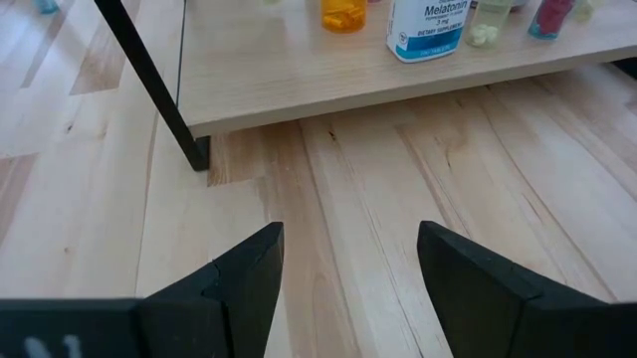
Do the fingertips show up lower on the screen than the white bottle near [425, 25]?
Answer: Yes
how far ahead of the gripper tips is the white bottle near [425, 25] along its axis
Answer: About 14.6 cm
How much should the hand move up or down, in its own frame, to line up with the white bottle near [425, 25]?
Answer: Up: 7.7 cm
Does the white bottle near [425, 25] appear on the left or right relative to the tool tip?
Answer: Right
